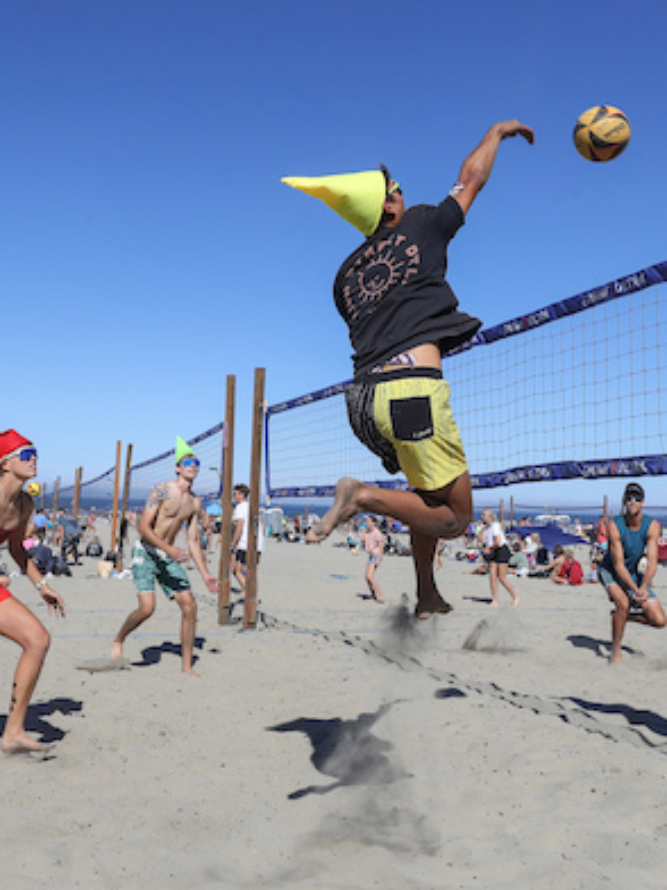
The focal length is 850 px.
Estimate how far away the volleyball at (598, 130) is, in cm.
396.1
